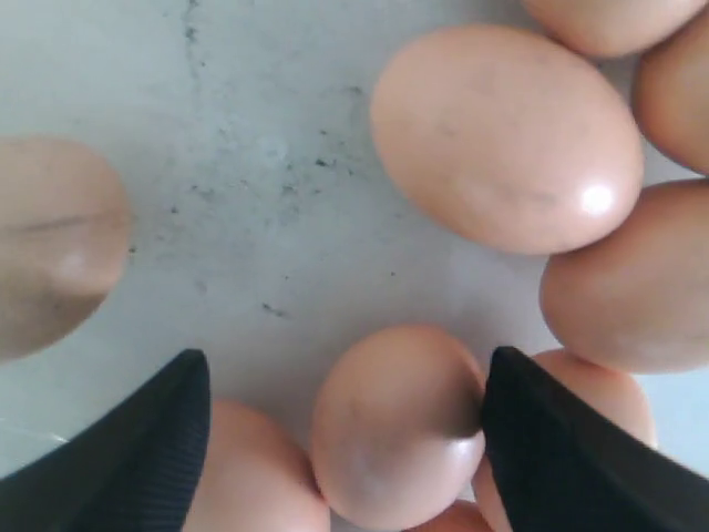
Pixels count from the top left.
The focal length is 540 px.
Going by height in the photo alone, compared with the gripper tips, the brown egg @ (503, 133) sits higher.
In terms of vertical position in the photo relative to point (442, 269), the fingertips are further down.
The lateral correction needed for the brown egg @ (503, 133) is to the right.
